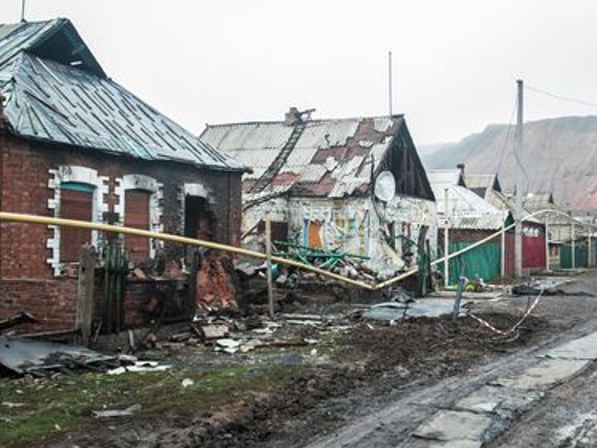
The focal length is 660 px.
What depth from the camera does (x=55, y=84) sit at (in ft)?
59.5

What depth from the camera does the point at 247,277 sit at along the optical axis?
16041 millimetres

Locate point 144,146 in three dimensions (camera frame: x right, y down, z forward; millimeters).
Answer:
(-4026, -2068, 18099)

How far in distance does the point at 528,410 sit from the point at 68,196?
1223cm

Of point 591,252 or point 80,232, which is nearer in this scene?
point 80,232

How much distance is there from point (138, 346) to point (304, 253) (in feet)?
33.4

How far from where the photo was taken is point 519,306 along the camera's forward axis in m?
16.9

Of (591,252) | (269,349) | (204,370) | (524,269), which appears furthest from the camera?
(591,252)

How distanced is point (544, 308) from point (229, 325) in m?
8.70

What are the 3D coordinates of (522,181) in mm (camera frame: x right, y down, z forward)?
(8890, -1674, 25509)

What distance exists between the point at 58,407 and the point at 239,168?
1472 centimetres

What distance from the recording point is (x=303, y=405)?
7003 mm

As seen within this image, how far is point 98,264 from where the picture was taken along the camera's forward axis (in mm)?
9943

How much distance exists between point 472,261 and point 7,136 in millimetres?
18400

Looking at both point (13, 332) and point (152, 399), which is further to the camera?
point (13, 332)

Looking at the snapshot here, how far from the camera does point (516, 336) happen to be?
460 inches

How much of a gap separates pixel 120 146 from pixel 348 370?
1039cm

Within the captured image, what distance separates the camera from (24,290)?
11889 mm

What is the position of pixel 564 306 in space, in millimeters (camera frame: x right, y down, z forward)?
(7001, 2187, 16928)

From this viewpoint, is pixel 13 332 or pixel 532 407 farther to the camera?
pixel 13 332

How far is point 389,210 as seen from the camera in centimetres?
2687

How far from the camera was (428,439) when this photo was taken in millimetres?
5698

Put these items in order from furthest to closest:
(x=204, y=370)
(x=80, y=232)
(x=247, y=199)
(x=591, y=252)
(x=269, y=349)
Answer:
(x=591, y=252), (x=247, y=199), (x=80, y=232), (x=269, y=349), (x=204, y=370)
